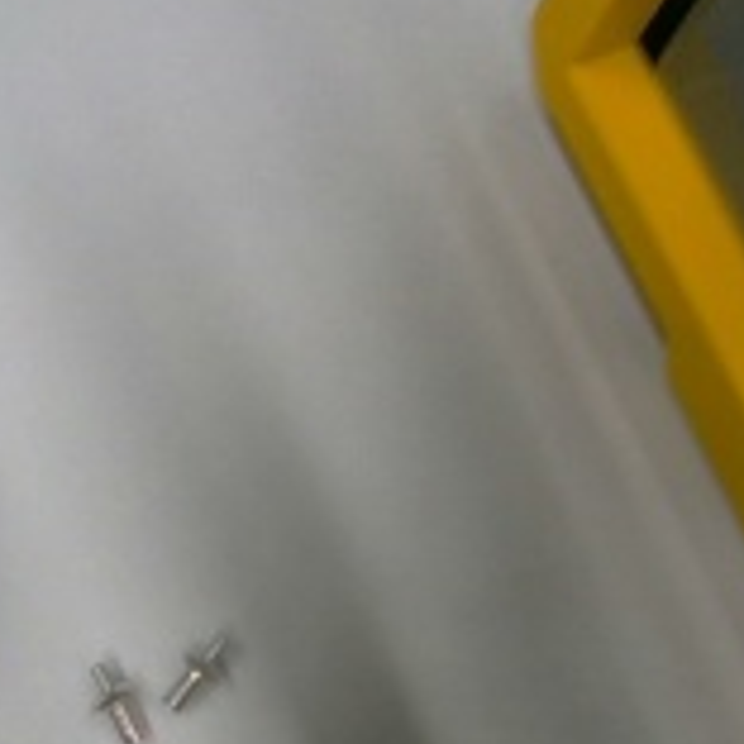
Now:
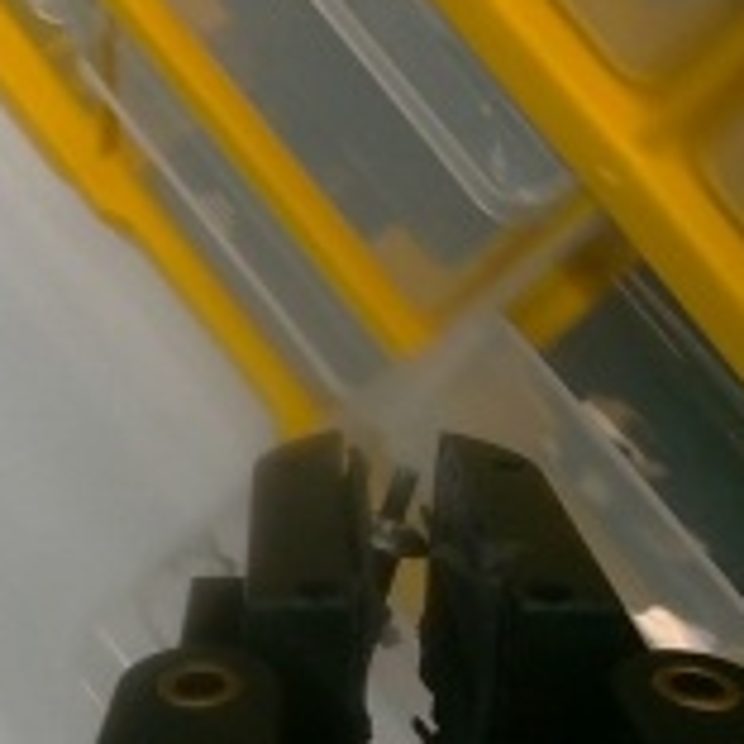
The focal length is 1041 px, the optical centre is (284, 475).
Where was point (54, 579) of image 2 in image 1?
out of view
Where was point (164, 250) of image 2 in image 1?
out of view
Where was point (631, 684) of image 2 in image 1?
on the gripper
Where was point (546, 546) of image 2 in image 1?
on the gripper
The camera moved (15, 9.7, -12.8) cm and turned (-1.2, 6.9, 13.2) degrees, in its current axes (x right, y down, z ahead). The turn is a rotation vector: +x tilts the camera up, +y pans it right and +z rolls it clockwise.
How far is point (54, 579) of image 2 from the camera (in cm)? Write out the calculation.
Same point in image 1: out of view, so can't triangulate
Estimated depth: about 32.9 cm
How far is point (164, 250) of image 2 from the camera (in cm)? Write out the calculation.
Same point in image 1: out of view, so can't triangulate
Estimated depth: about 32.9 cm
